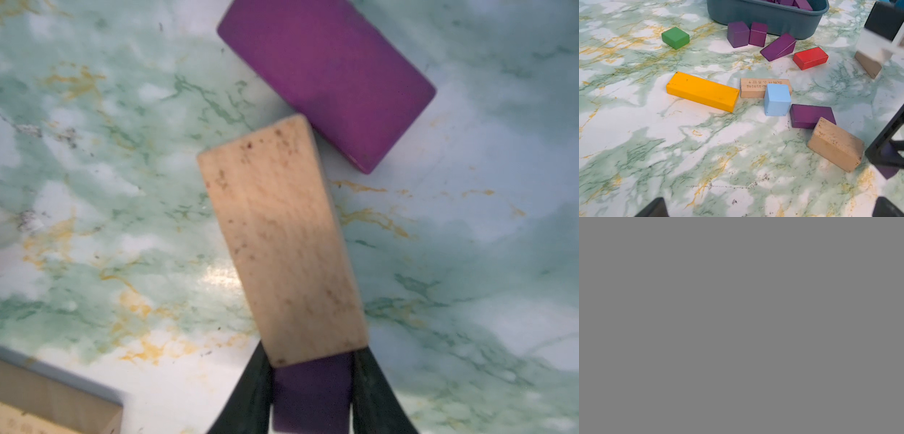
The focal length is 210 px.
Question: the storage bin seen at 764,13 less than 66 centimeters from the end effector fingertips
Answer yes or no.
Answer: Yes.

